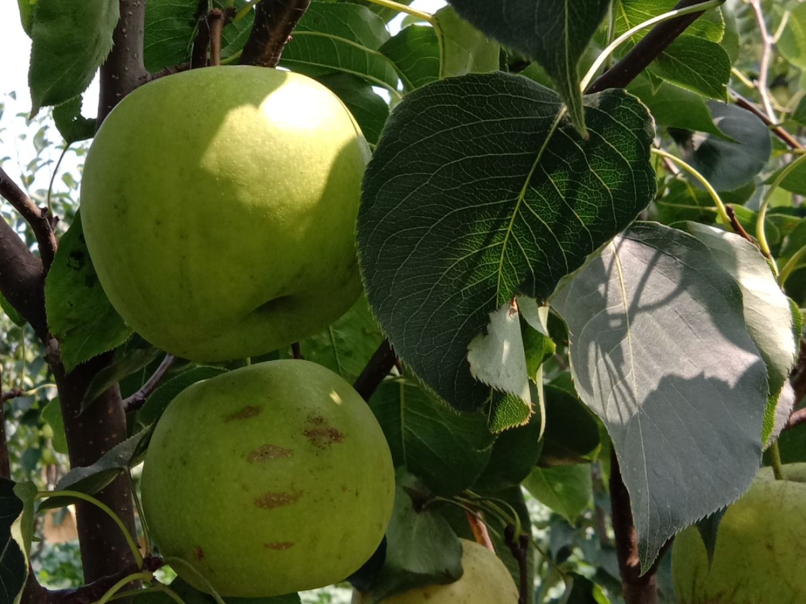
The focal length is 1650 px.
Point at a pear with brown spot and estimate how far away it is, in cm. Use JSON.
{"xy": [268, 482], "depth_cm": 47.2}
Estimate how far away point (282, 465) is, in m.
0.47
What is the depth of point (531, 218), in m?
0.43
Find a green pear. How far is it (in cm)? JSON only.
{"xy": [227, 209], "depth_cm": 43.7}
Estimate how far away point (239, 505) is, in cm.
47.2
